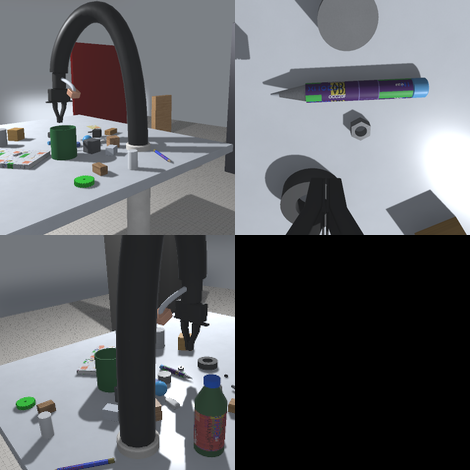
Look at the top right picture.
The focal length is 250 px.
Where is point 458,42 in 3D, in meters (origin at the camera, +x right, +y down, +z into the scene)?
(0.078, -0.056, 0.198)

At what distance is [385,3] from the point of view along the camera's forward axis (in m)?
0.178

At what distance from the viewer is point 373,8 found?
0.156 meters

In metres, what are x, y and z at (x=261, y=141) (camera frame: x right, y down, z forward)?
(-0.081, 0.021, 0.216)

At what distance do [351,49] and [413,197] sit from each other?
0.573 ft

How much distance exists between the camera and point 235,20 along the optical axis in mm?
170

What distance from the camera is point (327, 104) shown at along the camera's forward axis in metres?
0.208

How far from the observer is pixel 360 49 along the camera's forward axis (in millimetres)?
191

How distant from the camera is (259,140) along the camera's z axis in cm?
21.6

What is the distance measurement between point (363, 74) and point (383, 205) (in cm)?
14.5

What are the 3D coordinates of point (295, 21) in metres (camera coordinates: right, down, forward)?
(-0.041, -0.069, 0.176)

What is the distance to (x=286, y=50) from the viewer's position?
7.23 inches

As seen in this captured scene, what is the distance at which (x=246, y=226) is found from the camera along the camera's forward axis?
0.262 meters

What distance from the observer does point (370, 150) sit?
234 mm
